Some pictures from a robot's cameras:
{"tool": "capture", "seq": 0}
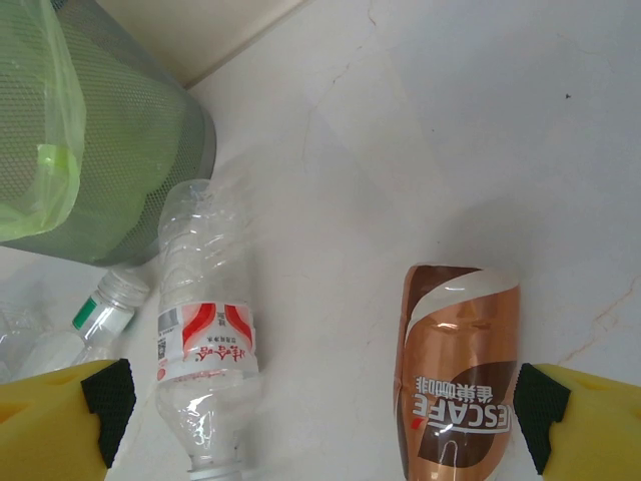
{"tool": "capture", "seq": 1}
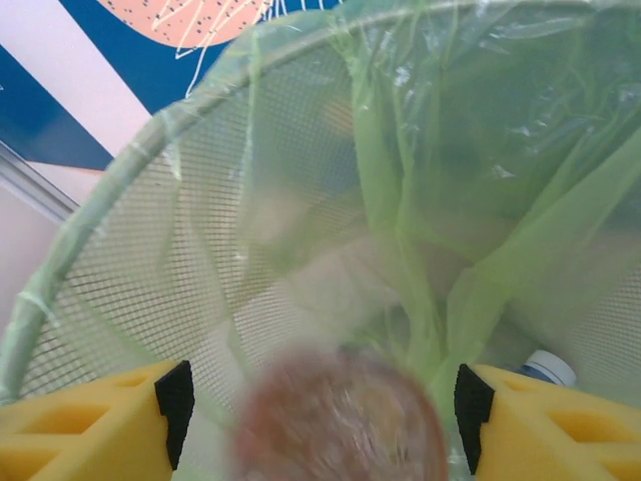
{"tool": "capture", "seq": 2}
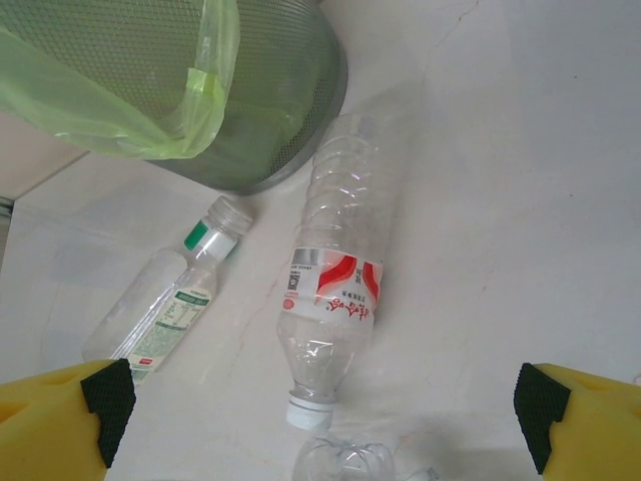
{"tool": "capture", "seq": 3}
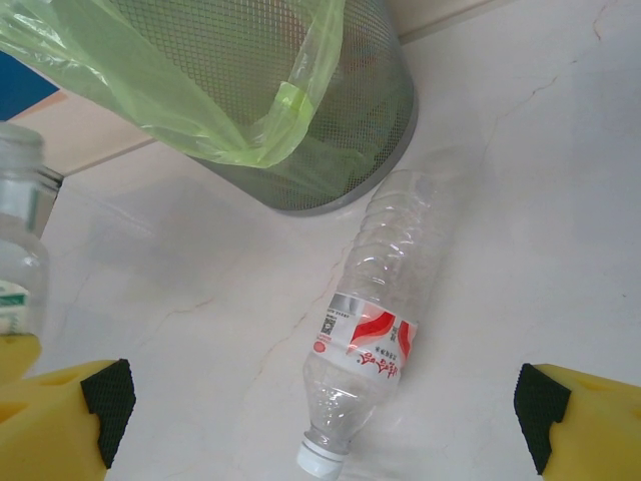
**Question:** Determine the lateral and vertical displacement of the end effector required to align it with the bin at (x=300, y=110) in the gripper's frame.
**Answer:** 14 mm to the left, 34 mm up

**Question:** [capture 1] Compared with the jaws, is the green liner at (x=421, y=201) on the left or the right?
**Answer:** right

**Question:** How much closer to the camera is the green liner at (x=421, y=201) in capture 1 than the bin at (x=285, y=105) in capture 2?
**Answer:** 85 mm

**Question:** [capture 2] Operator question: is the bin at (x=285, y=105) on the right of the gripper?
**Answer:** no

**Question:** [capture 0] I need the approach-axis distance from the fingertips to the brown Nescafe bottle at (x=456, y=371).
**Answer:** 64 mm

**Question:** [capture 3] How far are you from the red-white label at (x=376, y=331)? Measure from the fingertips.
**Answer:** 173 mm

